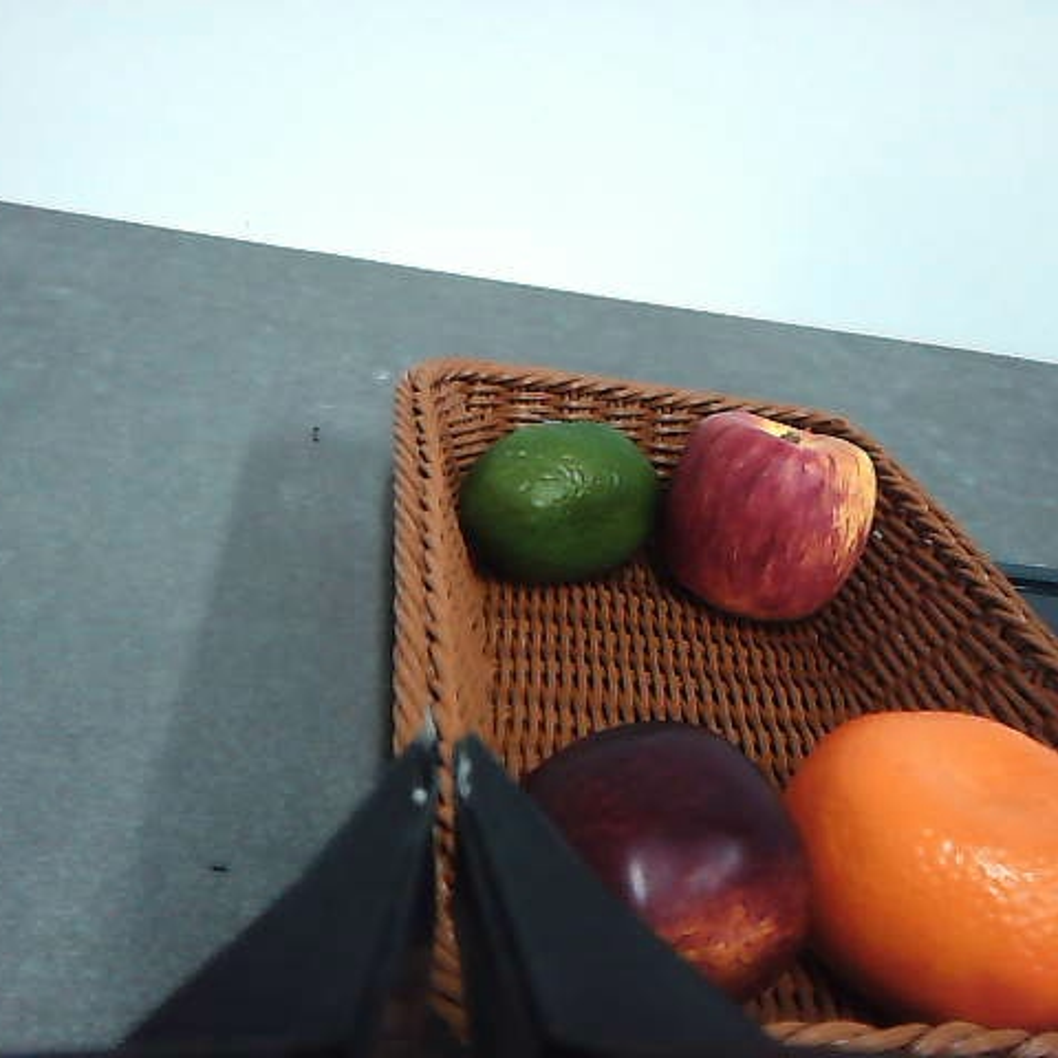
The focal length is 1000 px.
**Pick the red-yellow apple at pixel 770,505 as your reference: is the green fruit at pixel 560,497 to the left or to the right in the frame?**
left

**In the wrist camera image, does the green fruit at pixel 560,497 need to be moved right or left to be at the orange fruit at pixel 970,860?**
right

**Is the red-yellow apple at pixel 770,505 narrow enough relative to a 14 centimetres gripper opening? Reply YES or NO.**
YES

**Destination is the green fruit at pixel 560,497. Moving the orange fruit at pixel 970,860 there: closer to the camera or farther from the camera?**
farther

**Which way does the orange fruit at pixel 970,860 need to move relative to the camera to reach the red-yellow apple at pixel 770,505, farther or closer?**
farther

